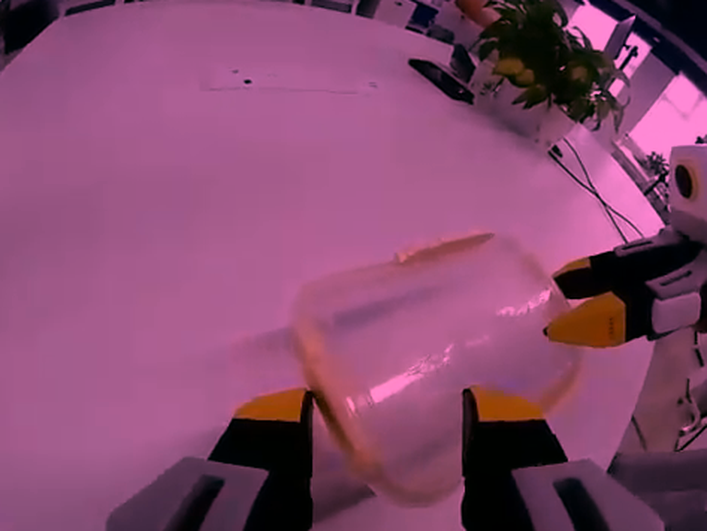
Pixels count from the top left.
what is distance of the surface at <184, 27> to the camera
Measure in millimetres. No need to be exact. Approximately 391 mm.
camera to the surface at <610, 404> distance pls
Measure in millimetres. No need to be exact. About 238 mm.
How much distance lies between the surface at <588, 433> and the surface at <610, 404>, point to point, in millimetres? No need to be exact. Approximately 66 mm.
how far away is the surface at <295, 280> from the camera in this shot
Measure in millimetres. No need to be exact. Approximately 211 mm.
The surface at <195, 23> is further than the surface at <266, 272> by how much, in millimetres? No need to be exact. 206 mm more distance.
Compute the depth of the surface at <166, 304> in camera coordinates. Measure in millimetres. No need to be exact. That's 169 mm.
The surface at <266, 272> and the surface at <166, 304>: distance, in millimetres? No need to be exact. That's roughly 71 mm.
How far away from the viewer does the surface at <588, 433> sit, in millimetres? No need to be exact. Depth: 210 mm.
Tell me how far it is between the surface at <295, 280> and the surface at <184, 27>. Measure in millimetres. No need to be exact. Roughly 545 mm in a straight line.
